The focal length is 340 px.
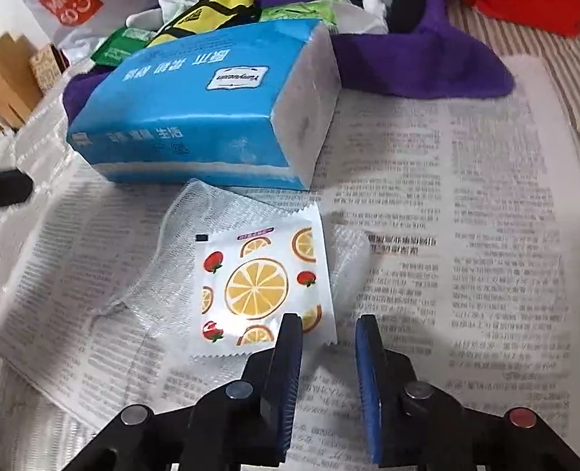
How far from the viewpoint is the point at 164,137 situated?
6.09 inches

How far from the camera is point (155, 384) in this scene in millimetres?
133

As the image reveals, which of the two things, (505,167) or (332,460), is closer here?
(332,460)

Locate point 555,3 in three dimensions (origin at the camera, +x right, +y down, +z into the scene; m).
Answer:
(0.206, -0.192, 0.165)

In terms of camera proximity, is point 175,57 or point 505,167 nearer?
point 505,167

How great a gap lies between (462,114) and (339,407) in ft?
0.53

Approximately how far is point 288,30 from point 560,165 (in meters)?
0.15

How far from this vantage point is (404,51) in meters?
0.16

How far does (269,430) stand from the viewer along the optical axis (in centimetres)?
6.6

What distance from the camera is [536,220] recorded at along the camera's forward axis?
123 mm

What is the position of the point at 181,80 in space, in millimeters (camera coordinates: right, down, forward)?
(-54, -74, 148)

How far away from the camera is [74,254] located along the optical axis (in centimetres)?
19.5

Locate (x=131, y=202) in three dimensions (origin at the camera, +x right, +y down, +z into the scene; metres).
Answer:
(-0.102, -0.021, 0.203)

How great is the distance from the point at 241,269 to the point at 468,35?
0.18m

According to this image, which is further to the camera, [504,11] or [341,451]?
[504,11]

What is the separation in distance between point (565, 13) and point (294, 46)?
0.24 metres

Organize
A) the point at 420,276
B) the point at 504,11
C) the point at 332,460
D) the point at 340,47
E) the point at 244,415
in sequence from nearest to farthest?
1. the point at 244,415
2. the point at 332,460
3. the point at 420,276
4. the point at 340,47
5. the point at 504,11

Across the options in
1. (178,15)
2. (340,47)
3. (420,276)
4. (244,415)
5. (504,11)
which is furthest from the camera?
(178,15)

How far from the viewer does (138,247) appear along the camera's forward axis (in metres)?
0.18

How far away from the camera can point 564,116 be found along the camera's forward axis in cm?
14.1

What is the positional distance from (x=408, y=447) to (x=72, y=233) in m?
0.24

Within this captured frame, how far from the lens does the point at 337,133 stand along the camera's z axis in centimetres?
18.2

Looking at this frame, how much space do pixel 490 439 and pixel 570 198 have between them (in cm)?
12.5
